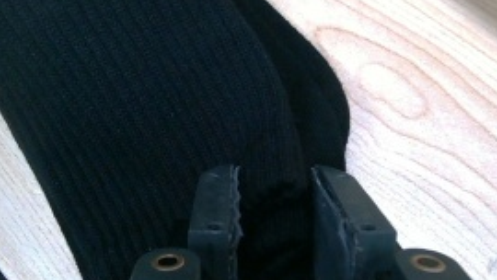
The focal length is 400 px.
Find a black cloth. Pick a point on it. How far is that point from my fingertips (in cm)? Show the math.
Where the fingertips would meet: at (270, 196), depth ≈ 11.2 cm
Black cloth: at (157, 81), depth ≈ 10.6 cm
Ahead = object depth - fingertip depth = 10.6 - 11.2 = -0.6 cm
Right of the fingertips ≈ -3.0 cm
Down from the fingertips ≈ -3.1 cm
Total distance = √(ahead² + right² + down²) = √((-0.6)² + (-3.0)² + (-3.1)²) = 4.4 cm
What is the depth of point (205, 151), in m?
0.106
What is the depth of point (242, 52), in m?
0.108
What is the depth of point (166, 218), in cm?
10.7
